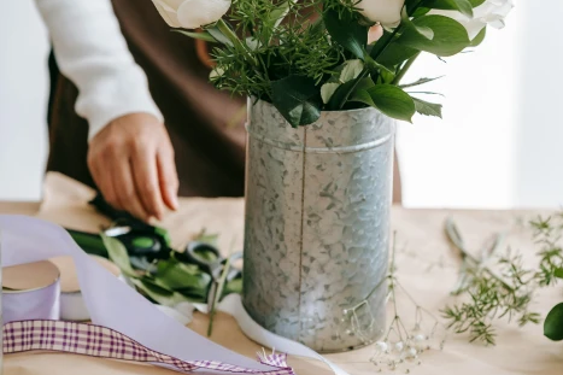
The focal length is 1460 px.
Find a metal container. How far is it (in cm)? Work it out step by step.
Location: (317, 227)
Opposite edges: (320, 350), (322, 113)
Span in pixels = sqrt((322 - 320)**2 + (350 - 113)**2) = 237 px
Physical span ~ 20.0 cm
Depth = focal length * physical span / span in pixels = 1460 * 20.0 / 237 = 123.2 cm
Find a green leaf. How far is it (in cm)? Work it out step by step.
Location: (423, 40)
Opposite edges: (374, 53), (464, 28)
Span in pixels = sqrt((464 - 374)**2 + (53 - 28)**2) = 93 px
Physical span ~ 7.3 cm
Depth = focal length * physical span / span in pixels = 1460 * 7.3 / 93 = 114.6 cm
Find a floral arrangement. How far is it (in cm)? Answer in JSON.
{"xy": [328, 15], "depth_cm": 116.5}
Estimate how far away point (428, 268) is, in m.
1.457
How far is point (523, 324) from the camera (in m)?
1.327
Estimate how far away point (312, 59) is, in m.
1.187
